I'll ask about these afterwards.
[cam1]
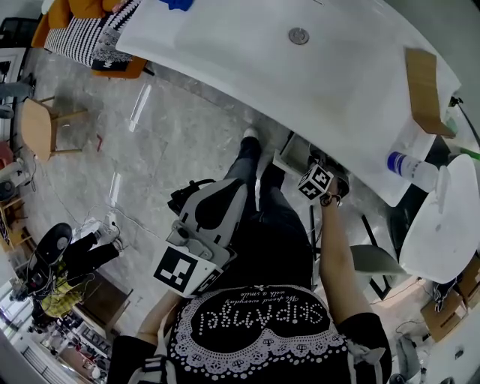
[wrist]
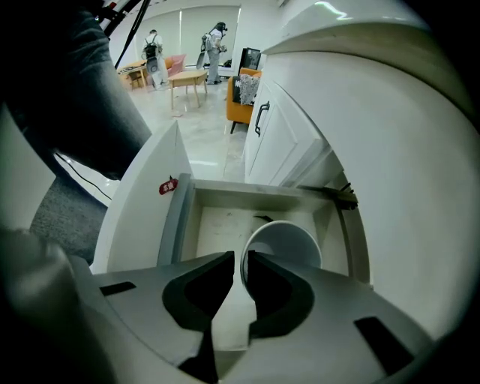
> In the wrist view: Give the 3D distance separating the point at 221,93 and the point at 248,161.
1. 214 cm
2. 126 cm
1. 214 cm
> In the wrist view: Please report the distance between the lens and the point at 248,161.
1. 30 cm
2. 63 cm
2. 63 cm
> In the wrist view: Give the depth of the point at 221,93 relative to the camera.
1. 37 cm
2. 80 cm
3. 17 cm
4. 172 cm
4. 172 cm
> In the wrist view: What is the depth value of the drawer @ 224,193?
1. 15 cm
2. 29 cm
1. 15 cm
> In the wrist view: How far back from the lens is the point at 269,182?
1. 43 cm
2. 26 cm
2. 26 cm
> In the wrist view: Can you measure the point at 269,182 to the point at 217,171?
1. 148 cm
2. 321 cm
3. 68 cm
3. 68 cm
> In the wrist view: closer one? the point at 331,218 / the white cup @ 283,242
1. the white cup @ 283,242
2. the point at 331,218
1. the white cup @ 283,242
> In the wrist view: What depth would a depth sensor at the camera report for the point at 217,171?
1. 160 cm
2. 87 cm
2. 87 cm
